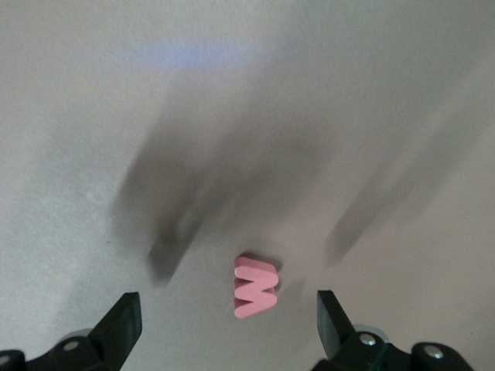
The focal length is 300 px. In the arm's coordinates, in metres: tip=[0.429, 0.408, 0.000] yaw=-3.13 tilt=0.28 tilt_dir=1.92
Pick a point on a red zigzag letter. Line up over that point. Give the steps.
Red zigzag letter: pixel (257, 280)
Spot straight below the gripper: (229, 289)
Error right in the image ≈ 0.015 m
Error up in the image ≈ 0.011 m
Image right, in the arm's axes = (cos(yaw), sin(yaw)) = (cos(-3.13), sin(-3.13)) = (-1.000, -0.012)
Image up, in the arm's axes = (-sin(yaw), cos(yaw)) = (0.012, -1.000)
Move = error right · image right + error up · image up = 0.015 · (-1.000, -0.012) + 0.011 · (0.012, -1.000) = (-0.015, -0.011) m
Target = tip + move = (0.429, 0.408) + (-0.015, -0.011) = (0.414, 0.397) m
Length of the move = √((-0.015)² + (-0.011)²) = 0.019 m
Lined up already (within 0.02 m)? 0.019 < 0.02, so yes
